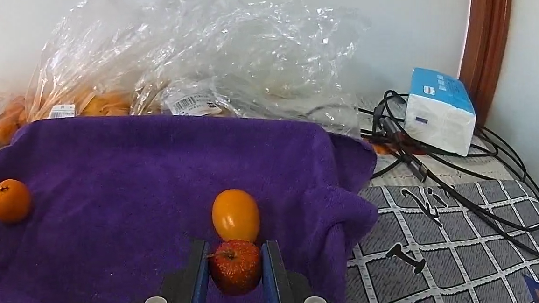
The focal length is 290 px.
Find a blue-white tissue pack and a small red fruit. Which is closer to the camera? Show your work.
Blue-white tissue pack: at (440, 116), depth ≈ 25.7 cm
Small red fruit: at (235, 261), depth ≈ 10.8 cm
Compare the depths: 10.8 < 25.7
Closer: small red fruit
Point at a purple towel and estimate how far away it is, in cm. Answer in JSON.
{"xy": [124, 192], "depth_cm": 23.5}
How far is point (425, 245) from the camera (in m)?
0.18
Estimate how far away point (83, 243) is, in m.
0.19
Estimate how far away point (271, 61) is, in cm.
31.6
